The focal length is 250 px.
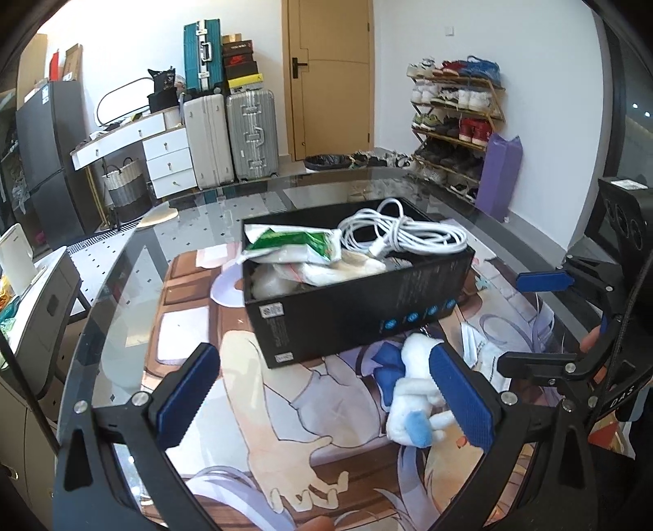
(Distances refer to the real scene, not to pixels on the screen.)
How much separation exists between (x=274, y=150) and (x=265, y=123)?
22.8cm

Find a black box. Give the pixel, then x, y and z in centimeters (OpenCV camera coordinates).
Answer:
(359, 311), at (2.4, 2.7, 16.9)

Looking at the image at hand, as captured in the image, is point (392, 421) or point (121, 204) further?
point (121, 204)

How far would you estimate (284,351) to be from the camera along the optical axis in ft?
0.564

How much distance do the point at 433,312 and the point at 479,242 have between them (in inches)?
8.01

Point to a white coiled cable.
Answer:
[404, 235]

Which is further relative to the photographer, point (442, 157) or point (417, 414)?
point (442, 157)

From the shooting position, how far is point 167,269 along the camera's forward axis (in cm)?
28.6

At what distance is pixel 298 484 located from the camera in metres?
0.114

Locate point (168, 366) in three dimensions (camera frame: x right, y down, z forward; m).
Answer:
(-0.137, 0.083, 0.178)

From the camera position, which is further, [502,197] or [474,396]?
[502,197]

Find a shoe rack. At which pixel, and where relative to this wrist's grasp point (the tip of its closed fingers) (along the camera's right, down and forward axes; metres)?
(453,123), offset (0.853, -1.020, 1.164)

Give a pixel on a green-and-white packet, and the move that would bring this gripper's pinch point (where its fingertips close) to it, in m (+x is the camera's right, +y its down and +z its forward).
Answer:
(294, 243), offset (-0.022, -0.055, 0.046)

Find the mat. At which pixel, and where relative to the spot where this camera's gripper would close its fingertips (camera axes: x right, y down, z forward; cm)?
[286,429], offset (-2.6, 7.3, 1.5)

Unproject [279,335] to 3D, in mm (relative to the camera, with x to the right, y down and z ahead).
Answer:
(-30, 43, 161)

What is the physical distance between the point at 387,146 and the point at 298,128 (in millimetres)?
910

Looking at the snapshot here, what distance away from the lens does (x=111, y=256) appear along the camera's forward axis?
1.128 meters

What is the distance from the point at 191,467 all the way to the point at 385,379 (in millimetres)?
159

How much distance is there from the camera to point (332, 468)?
0.404 ft

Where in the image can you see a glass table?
[135, 262]

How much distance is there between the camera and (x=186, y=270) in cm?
28.4

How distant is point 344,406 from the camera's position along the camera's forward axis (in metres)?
0.159

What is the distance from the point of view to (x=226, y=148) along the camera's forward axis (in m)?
1.544
